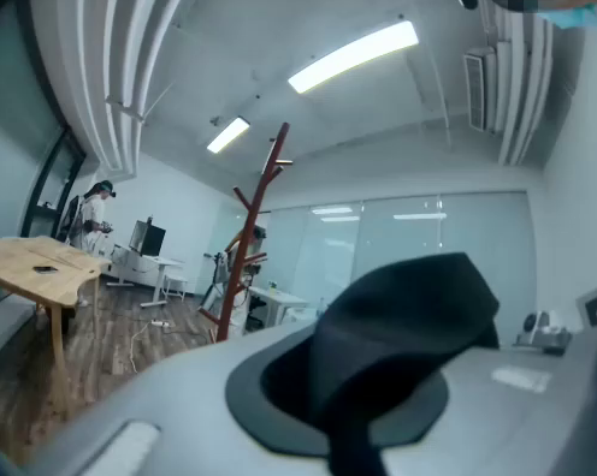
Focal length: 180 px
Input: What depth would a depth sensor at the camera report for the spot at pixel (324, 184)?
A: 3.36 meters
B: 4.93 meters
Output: A
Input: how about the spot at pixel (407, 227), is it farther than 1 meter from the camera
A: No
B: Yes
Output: B
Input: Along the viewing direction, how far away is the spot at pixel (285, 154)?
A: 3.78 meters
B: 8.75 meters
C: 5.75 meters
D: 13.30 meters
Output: A
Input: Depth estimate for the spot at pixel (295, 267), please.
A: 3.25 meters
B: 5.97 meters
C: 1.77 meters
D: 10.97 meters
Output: A
